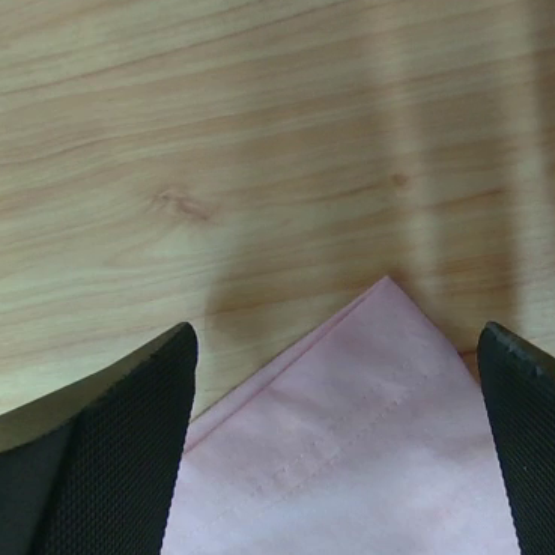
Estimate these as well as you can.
Give the straight-line distance between the pink cloth at (340, 498) and the tool tip.
Answer:
about 4.9cm
